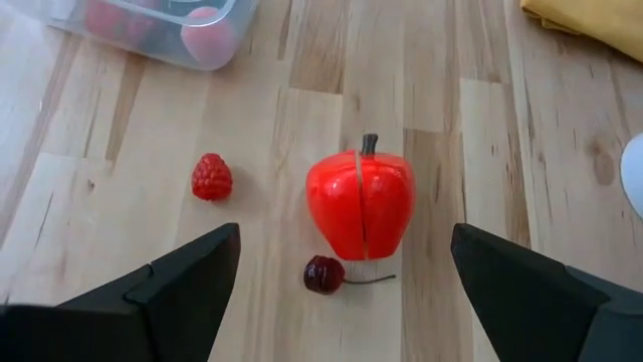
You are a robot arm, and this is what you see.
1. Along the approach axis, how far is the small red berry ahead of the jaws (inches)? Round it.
~3 inches
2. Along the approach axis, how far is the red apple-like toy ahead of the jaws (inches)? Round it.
~2 inches
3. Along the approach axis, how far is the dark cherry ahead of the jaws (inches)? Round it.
~2 inches
